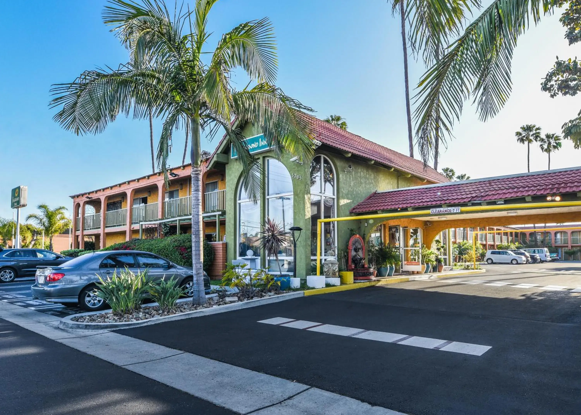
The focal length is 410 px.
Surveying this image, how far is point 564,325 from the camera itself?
8016mm

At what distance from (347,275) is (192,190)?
678cm

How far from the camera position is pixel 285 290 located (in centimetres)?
1297

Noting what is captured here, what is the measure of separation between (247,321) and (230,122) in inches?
193

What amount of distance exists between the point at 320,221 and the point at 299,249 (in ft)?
4.03

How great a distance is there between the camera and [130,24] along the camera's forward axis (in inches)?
372

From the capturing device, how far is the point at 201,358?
593 cm

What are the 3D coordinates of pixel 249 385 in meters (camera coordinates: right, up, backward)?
(-0.49, -2.10, -4.78)

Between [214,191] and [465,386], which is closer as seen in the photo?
[465,386]

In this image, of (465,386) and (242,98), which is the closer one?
(465,386)

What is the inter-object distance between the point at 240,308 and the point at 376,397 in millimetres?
6405

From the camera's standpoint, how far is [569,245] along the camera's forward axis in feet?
195

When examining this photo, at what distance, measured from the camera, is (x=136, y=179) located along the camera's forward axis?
2523 centimetres

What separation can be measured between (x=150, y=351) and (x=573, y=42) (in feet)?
57.8

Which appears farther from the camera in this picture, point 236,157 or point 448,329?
point 236,157

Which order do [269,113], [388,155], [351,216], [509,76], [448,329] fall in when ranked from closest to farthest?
1. [509,76]
2. [448,329]
3. [269,113]
4. [351,216]
5. [388,155]

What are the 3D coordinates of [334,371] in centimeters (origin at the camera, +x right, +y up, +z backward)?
(57, -211, -522)

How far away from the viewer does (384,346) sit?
6477 mm

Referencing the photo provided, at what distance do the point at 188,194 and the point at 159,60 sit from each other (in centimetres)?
1404

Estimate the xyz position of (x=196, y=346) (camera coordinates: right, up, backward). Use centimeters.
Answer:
(-154, -227, -661)

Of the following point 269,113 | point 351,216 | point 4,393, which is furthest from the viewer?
point 351,216

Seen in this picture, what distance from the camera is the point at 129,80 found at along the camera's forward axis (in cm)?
966

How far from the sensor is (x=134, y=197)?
29594 mm
